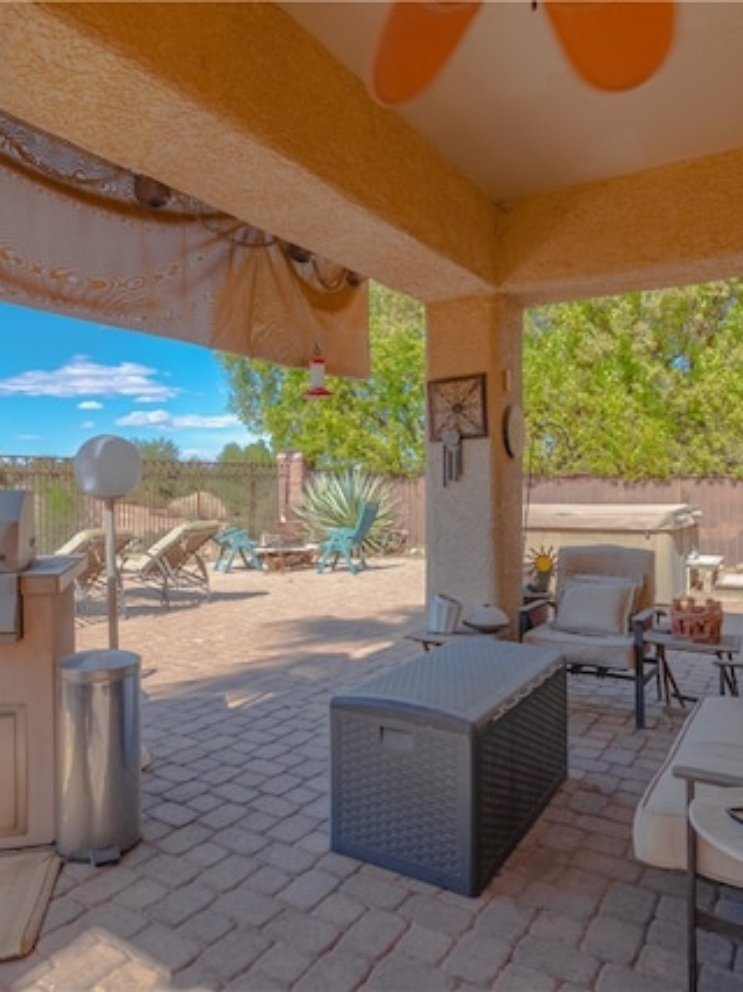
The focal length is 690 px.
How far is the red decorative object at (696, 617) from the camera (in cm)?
383.6
